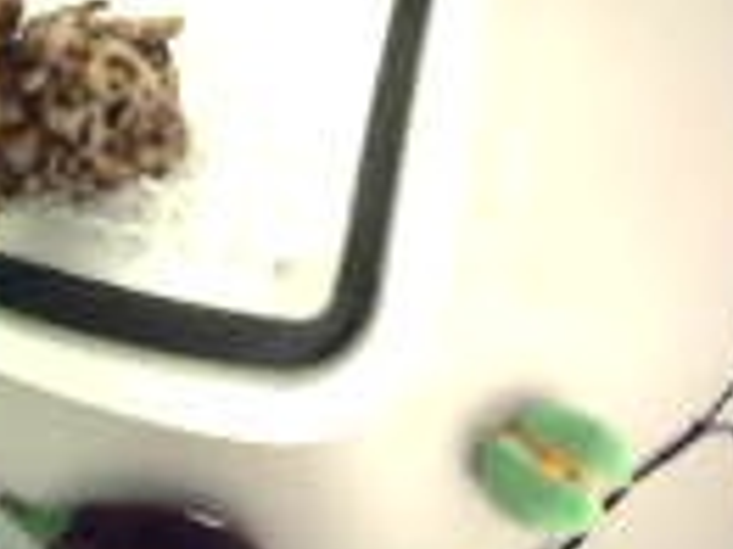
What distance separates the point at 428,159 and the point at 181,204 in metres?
0.17

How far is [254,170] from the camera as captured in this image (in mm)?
273

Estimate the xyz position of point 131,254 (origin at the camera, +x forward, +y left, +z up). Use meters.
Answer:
(0.267, 0.147, 0.006)

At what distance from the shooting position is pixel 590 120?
31.0 cm

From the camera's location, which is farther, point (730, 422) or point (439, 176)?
point (730, 422)

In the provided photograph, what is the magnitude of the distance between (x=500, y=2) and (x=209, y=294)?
305 millimetres

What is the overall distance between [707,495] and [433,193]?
0.38m

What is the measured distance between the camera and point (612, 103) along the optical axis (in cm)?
31.4

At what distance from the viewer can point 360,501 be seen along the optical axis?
0.27 metres

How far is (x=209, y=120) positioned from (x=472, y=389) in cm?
23.8

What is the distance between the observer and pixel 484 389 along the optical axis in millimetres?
287

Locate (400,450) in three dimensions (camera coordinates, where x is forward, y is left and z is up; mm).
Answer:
(278, -18, -112)

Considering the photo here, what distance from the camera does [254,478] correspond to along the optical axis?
26.3 centimetres

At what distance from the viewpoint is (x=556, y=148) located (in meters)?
0.30

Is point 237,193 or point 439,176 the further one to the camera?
point 237,193

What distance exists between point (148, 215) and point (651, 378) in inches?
14.75

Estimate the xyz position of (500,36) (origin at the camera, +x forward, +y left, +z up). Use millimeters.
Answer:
(306, -101, 180)

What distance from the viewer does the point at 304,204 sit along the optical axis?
0.27 m

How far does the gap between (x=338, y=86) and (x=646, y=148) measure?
251 mm

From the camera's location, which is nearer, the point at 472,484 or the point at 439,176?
the point at 439,176

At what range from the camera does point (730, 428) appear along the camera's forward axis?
1.022 ft
